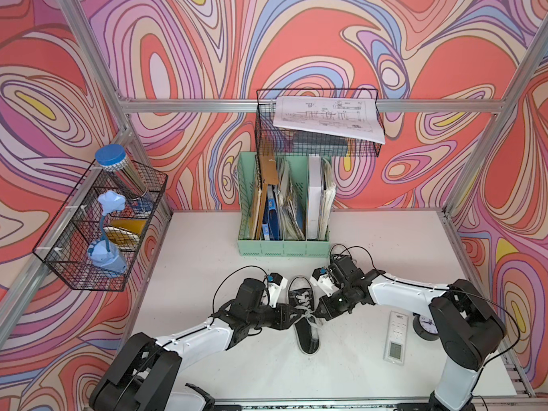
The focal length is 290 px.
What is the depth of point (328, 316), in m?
0.80
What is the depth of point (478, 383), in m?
0.58
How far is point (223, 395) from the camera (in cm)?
81.2
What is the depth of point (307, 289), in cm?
95.0
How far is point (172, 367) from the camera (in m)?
0.44
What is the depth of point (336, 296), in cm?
80.9
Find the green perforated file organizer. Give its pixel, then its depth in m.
(246, 247), 1.040 m
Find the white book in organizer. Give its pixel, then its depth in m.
(312, 233), 1.098 m
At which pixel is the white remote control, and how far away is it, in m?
(395, 344), 0.859 m
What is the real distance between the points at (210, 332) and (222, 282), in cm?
21.4
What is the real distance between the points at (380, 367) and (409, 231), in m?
0.55
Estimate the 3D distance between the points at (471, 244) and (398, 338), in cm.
52.4
